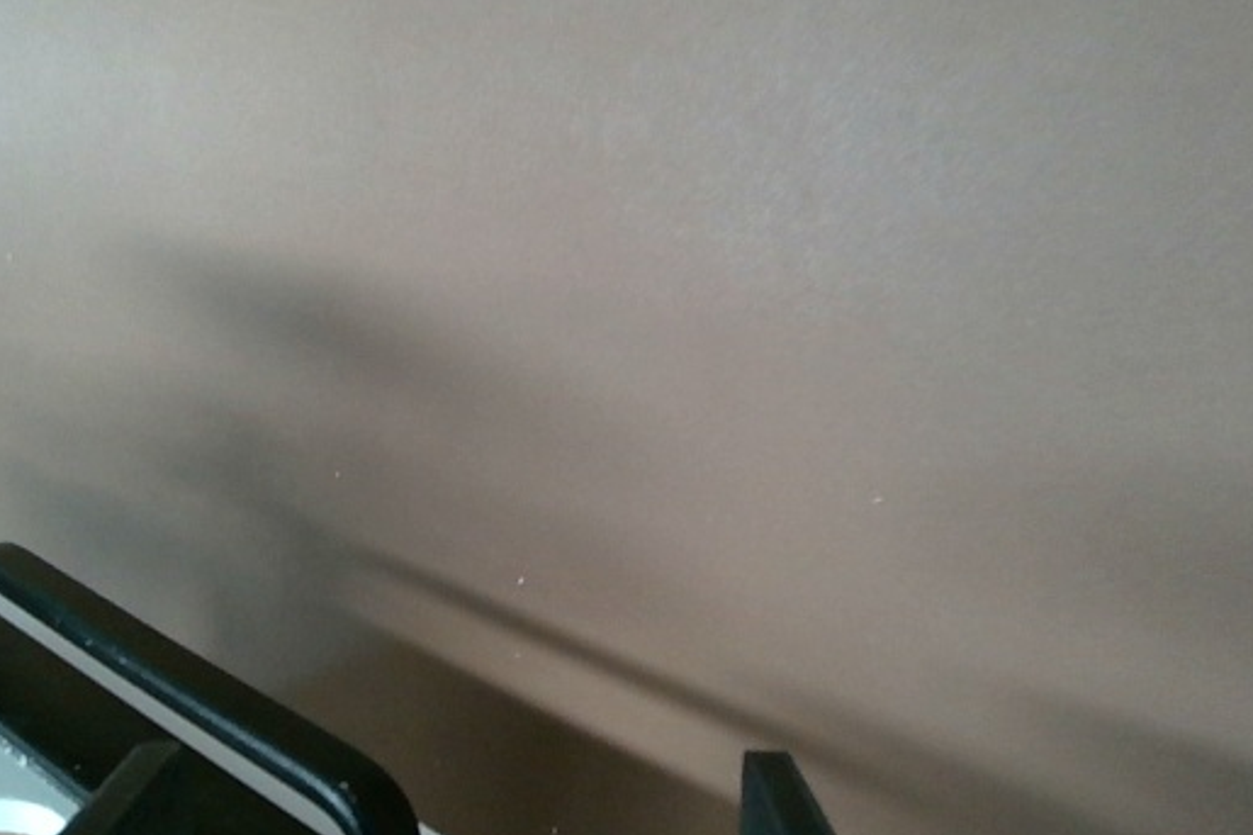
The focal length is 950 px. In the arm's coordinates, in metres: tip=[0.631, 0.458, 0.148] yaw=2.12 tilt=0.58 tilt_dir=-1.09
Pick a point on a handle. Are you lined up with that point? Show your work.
Handle: pixel (273, 738)
Going straight down, the gripper lands at: (759, 590)
Gap right in the picture: about -0.045 m
Gap up in the picture: about -0.002 m
Picture right, in the arm's axes = (cos(yaw), sin(yaw)) = (cos(2.12), sin(2.12)) = (-0.522, 0.853)
Picture up, in the arm's axes = (-sin(yaw), cos(yaw)) = (-0.853, -0.522)
Move = gap right * picture right + gap up * picture up = -0.045 * (-0.522, 0.853) + (-0.002) * (-0.853, -0.522) = (0.025, -0.037) m
Goal = tip + move = (0.631, 0.458) + (0.025, -0.037) = (0.656, 0.421) m
Distance to move = sqrt(0.025^2 + (-0.037)^2) = 0.045 m
Lined up (within 0.02 m)? 0.045 >= 0.02, so no
